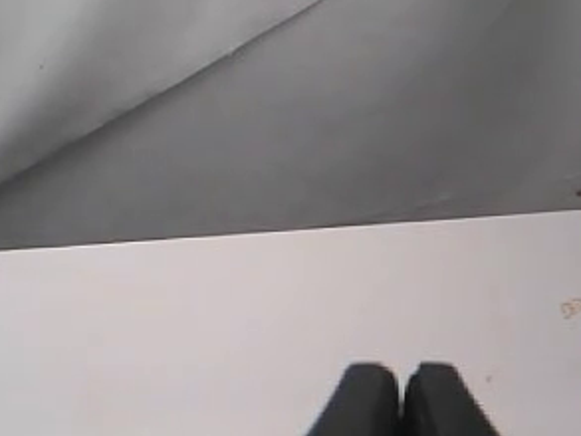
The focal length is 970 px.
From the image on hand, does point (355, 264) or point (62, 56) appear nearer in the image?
point (355, 264)

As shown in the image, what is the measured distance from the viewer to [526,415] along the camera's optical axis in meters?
0.463

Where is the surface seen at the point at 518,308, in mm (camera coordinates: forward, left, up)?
(553, -131, -52)

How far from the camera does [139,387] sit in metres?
0.539

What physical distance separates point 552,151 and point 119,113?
407mm

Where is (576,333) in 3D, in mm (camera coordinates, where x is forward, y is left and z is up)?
(520, -155, -63)

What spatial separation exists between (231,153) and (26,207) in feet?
0.713

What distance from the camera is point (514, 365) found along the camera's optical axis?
1.645ft

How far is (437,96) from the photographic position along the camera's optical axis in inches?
34.94

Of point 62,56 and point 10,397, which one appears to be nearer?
point 10,397

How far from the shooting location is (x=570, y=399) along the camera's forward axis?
0.468m

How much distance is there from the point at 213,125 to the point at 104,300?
32.6 cm

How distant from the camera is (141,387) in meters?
0.539

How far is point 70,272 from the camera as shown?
2.243 ft

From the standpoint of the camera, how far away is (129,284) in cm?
65.5

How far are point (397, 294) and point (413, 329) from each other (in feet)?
0.144

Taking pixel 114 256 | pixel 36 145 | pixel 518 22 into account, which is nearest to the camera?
pixel 114 256

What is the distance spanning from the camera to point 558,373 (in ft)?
1.608

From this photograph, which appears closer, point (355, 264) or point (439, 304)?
point (439, 304)

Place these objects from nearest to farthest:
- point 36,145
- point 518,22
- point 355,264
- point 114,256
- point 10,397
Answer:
point 10,397, point 355,264, point 114,256, point 518,22, point 36,145

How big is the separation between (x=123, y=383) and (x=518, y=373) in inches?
8.40

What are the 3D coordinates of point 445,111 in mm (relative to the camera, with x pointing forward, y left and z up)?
(893, -143, 98)

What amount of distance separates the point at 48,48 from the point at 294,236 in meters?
0.351
